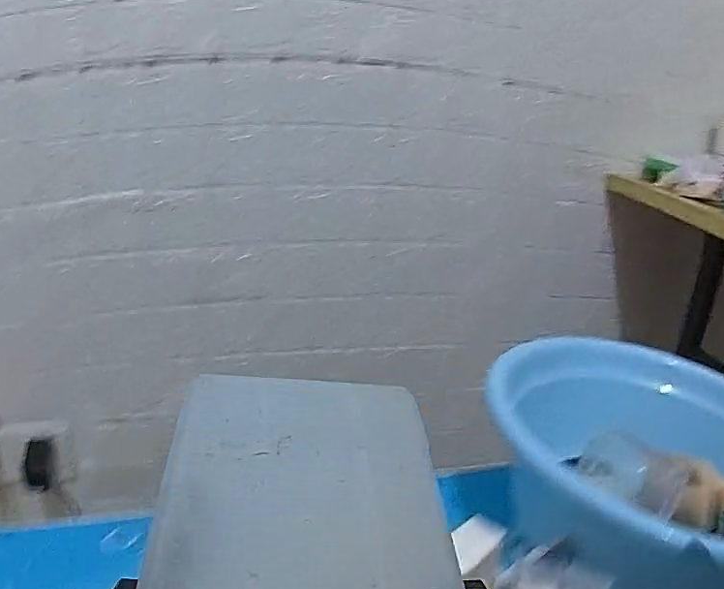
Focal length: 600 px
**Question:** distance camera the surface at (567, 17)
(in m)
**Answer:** 0.75

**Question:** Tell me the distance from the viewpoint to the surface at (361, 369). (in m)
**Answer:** 0.84

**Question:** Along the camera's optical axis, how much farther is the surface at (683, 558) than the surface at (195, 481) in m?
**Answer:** 0.12

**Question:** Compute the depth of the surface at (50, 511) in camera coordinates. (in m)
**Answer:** 0.77

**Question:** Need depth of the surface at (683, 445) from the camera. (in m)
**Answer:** 0.42

